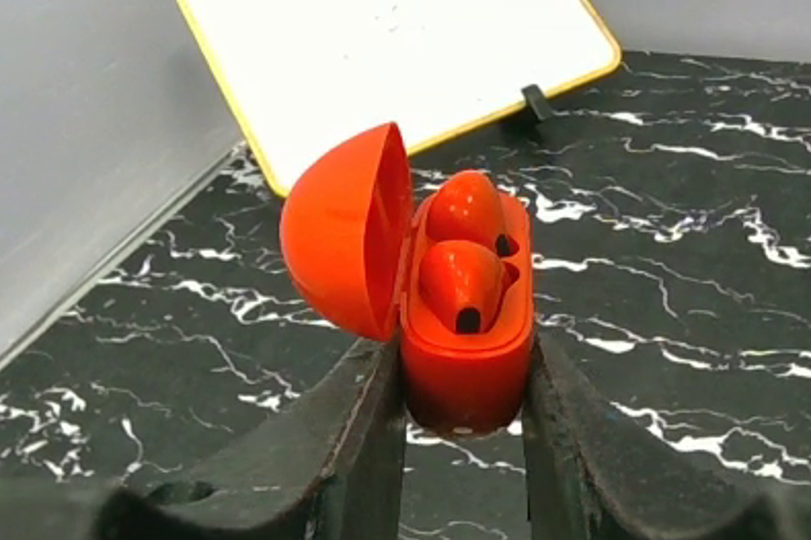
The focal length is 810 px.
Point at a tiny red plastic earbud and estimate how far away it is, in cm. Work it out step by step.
Location: (462, 206)
Opposite edges: (431, 199), (505, 217)
Size in the image = √((505 − 431)² + (217 − 199)²) = 76 px
Physical size ≈ 1.3 cm
Depth = focal length × physical size / size in the image = 810 × 1.3 / 76 = 13.9 cm
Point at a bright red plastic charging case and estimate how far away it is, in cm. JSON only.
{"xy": [354, 237], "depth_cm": 11.4}
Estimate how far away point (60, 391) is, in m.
0.488
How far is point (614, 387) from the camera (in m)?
0.424
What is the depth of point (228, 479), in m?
0.080
